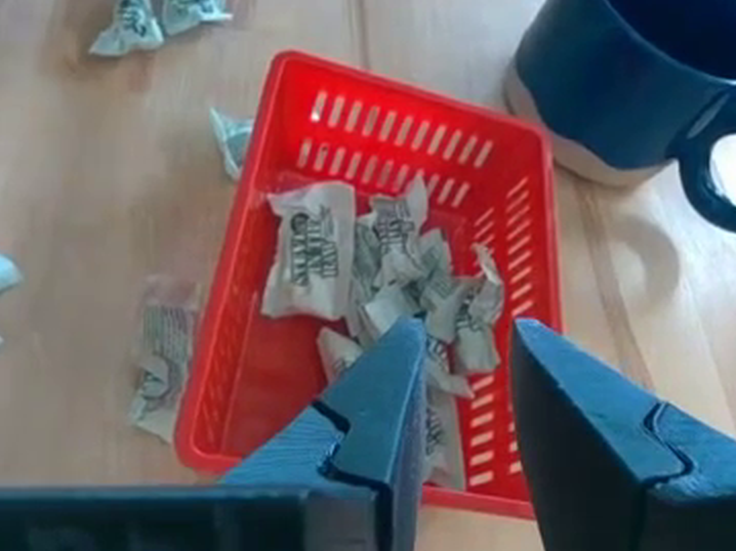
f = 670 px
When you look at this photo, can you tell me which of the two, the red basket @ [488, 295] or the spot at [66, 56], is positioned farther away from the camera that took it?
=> spot at [66, 56]
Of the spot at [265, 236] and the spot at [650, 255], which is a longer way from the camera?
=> spot at [650, 255]
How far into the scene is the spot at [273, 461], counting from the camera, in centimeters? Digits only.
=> 6.4
